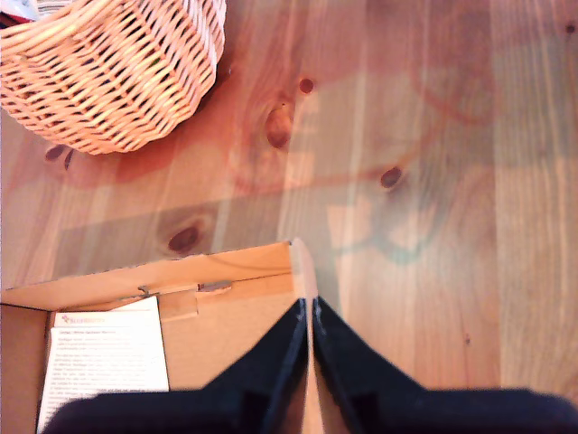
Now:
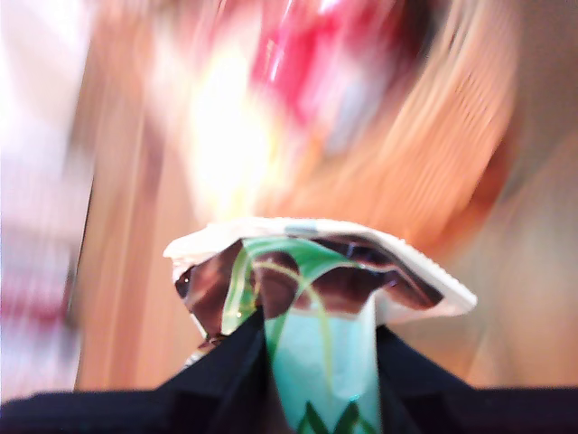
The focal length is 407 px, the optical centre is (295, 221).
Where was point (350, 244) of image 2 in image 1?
moved
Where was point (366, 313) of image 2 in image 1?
moved
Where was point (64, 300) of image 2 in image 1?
out of view
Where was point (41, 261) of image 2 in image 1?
out of view
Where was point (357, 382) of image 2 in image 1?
moved
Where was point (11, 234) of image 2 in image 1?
out of view
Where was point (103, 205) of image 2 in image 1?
out of view
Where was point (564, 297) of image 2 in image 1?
[449, 232]
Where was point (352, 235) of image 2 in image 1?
moved
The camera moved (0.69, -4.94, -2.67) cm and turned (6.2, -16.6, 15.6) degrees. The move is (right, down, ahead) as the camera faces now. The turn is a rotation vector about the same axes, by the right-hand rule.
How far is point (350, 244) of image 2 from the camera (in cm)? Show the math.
Match in image 1: it moved, so can't triangulate
Depth ≈ 10.6 cm
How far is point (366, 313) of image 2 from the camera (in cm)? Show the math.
Match in image 1: it moved, so can't triangulate
Depth ≈ 8.8 cm
